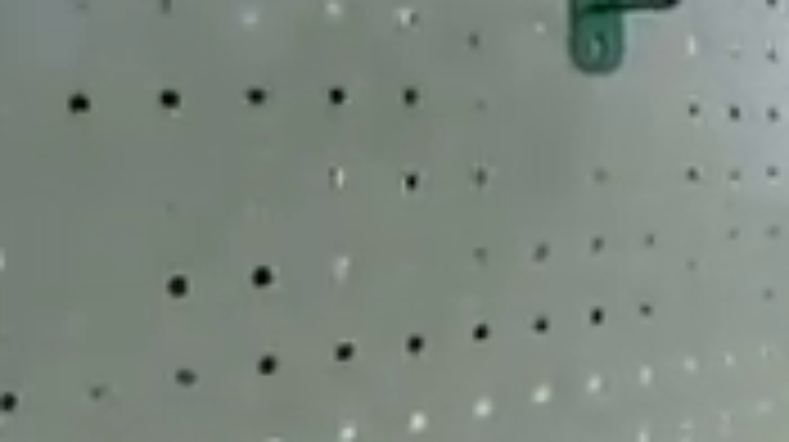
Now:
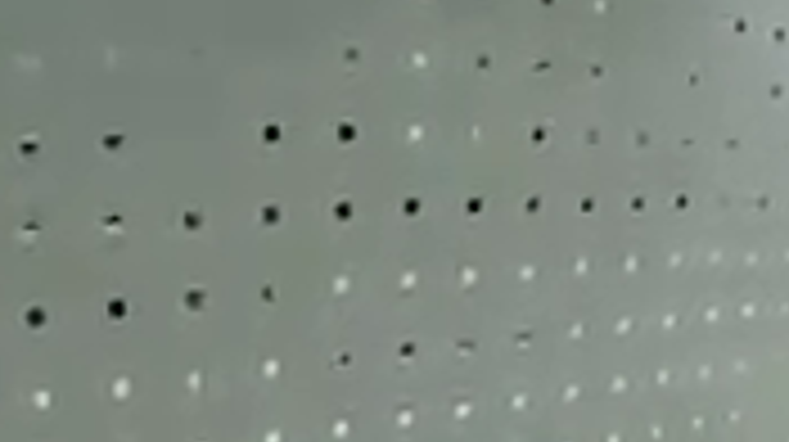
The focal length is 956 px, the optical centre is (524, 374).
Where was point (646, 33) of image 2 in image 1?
[588, 200]
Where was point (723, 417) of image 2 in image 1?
out of view
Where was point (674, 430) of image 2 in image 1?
out of view
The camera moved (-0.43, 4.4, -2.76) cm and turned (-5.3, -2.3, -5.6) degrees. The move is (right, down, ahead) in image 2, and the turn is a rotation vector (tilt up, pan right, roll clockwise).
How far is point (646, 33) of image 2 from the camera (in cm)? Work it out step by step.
Match in image 1: (588, 200)
Lens distortion: too large to triangulate
Depth by eye: about 35.9 cm
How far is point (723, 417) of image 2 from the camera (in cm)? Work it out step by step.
Match in image 1: out of view, so can't triangulate
Depth by eye: about 45.4 cm
